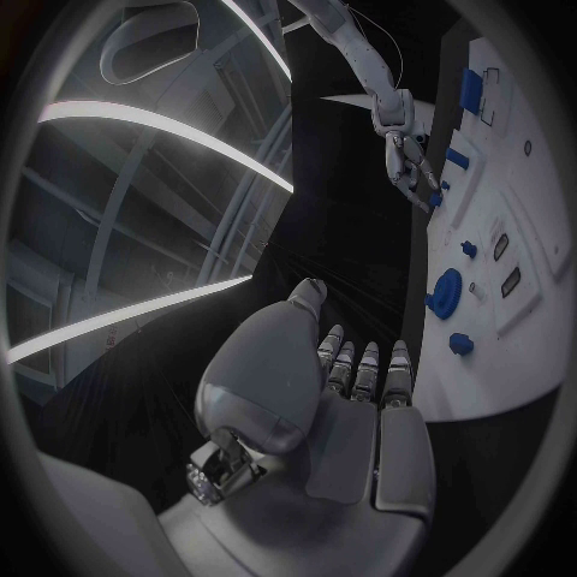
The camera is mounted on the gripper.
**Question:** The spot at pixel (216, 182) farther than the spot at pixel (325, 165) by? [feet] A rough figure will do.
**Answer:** 3 ft

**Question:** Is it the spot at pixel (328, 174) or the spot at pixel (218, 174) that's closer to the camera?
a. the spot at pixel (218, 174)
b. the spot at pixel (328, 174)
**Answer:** b.

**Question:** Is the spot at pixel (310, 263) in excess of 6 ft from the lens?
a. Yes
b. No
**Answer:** b.

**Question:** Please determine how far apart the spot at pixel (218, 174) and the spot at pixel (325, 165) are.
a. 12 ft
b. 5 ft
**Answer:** b.

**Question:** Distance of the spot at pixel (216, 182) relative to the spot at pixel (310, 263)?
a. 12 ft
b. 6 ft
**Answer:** b.

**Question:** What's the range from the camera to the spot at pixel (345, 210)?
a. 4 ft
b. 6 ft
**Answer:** a.

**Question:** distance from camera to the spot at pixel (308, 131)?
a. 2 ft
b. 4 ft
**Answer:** b.

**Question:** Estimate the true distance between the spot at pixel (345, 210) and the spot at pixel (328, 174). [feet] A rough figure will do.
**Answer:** 1 ft

